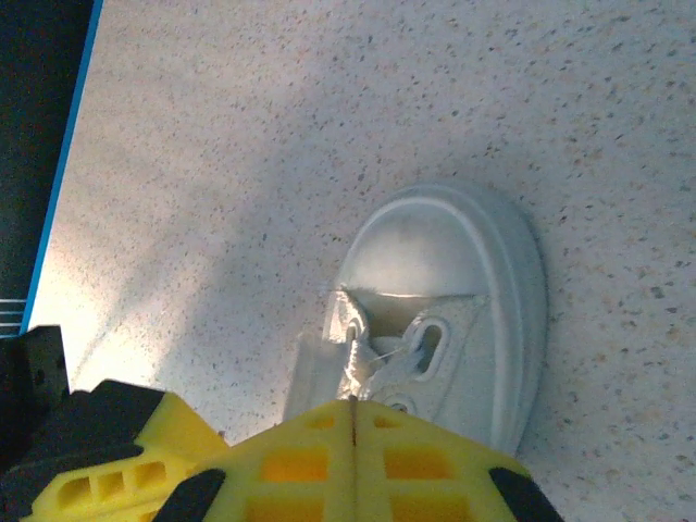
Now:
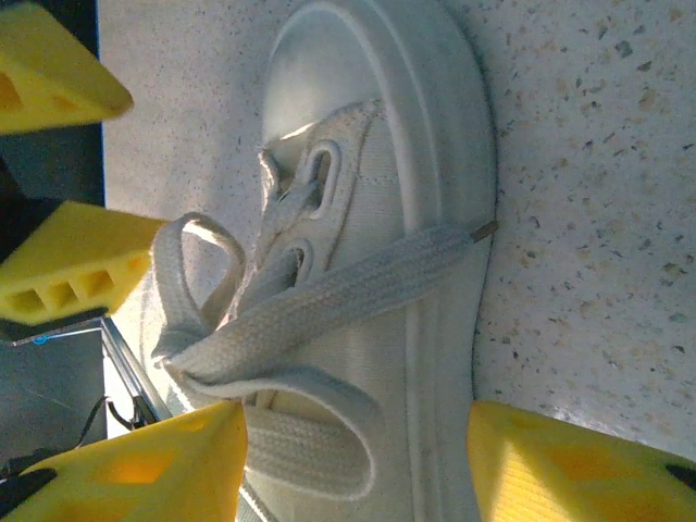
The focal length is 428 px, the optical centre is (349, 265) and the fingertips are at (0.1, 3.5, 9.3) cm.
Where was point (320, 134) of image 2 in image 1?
[433, 311]
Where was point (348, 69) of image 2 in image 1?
[464, 265]
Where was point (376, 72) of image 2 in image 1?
[488, 273]
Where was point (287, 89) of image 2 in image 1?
[396, 258]
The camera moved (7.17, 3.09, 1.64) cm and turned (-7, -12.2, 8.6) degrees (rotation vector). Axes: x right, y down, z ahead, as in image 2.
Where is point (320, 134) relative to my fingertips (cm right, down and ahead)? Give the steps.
Same point in image 1: (433, 311)
Lens distortion: small
Corrected for the turn = (433, 311) rotated by (7, 12.2, -8.6) degrees = (535, 239)
Disparity in x = 535 − 320 = 215 px
Pixels from centre = 535 − 349 = 186 px
Depth = (focal length × move right − pixels from centre × move ahead) ÷ disparity = (428 × 7.17 − 186 × 1.64) ÷ 215 = (3068.76 − 305.04) ÷ 215 = 2763.72 ÷ 215 = 12.9 cm
Right of the camera = (x − centre x) × depth ÷ focal length = (320 − 349) × 12.9 ÷ 428 = -0.9 cm
Down from the camera = (y − centre y) × depth ÷ focal length = (134 − 265) × 12.9 ÷ 428 = -3.9 cm
Offset = (right, down, depth) − fingertips = (-0.9, -3.9, 12.9) − (0.1, 3.5, 9.3) = (-1.0, -7.4, 3.6) cm
Between the fingers? no
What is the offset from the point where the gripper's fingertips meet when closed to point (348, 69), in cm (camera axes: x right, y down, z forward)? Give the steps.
Same point in image 1: (464, 265)
Lens distortion: small
Corrected for the turn = (464, 265) rotated by (7, 12.2, -8.6) degrees = (565, 184)
Disparity in x = 565 − 348 = 217 px
Pixels from centre = 565 − 349 = 216 px
Depth = (focal length × move right − pixels from centre × move ahead) ÷ disparity = (428 × 7.17 − 216 × 1.64) ÷ 217 = (3068.76 − 354.24) ÷ 217 = 2714.52 ÷ 217 = 12.5 cm
Right of the camera = (x − centre x) × depth ÷ focal length = (348 − 349) × 12.5 ÷ 428 = 0.0 cm
Down from the camera = (y − centre y) × depth ÷ focal length = (69 − 265) × 12.5 ÷ 428 = -5.7 cm
Offset = (right, down, depth) − fingertips = (0.0, -5.7, 12.5) − (0.1, 3.5, 9.3) = (-0.1, -9.2, 3.2) cm
Between the fingers? no
